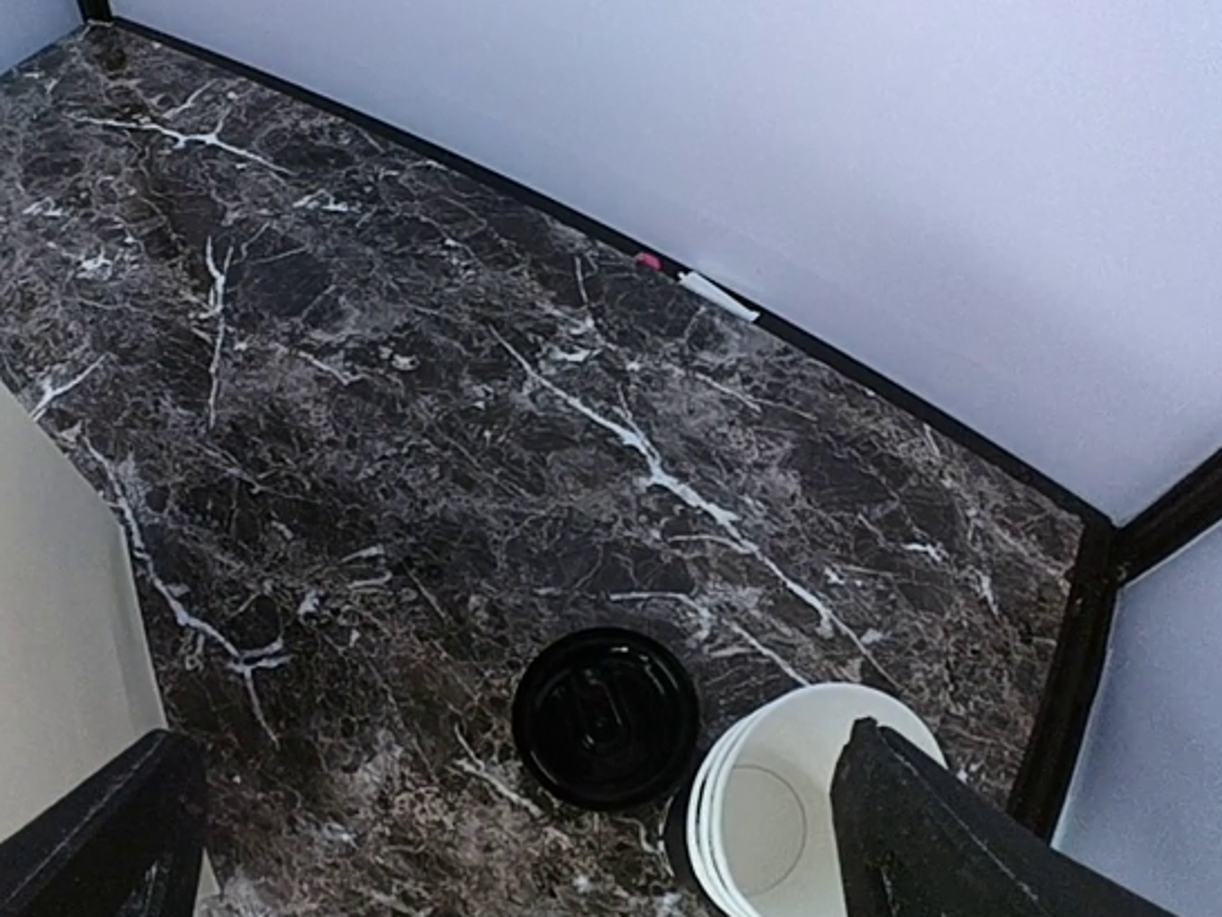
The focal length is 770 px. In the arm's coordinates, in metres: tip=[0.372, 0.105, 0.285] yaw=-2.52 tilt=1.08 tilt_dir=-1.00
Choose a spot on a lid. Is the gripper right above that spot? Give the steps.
Lid: pixel (606, 705)
Where the gripper would land: (476, 850)
Error right in the picture ≈ 0.061 m
Error up in the picture ≈ 0.070 m
Picture right, in the arm's axes = (cos(yaw), sin(yaw)) = (cos(-2.52), sin(-2.52)) = (-0.813, -0.582)
Picture up, in the arm's axes = (-sin(yaw), cos(yaw)) = (0.582, -0.813)
Move = error right * picture right + error up * picture up = 0.061 * (-0.813, -0.582) + 0.070 * (0.582, -0.813) = (-0.009, -0.092) m
Target = tip + move = (0.372, 0.105) + (-0.009, -0.092) = (0.363, 0.013) m
Length of the move = sqrt((-0.009)^2 + (-0.092)^2) = 0.092 m
Lined up (within 0.02 m)? 0.092 >= 0.02, so no
